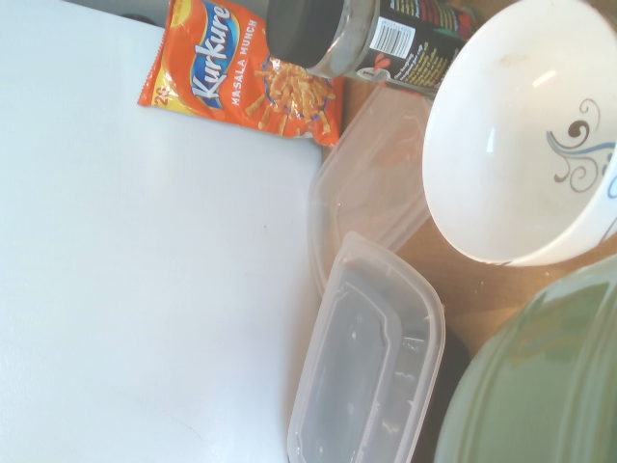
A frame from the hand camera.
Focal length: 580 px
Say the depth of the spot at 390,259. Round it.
Depth: 41 centimeters.
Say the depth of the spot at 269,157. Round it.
Depth: 65 centimeters.
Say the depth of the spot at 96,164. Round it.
Depth: 56 centimeters.
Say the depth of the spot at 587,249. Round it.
Depth: 28 centimeters.
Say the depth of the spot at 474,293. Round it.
Depth: 40 centimeters.
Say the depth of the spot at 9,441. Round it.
Depth: 47 centimeters.
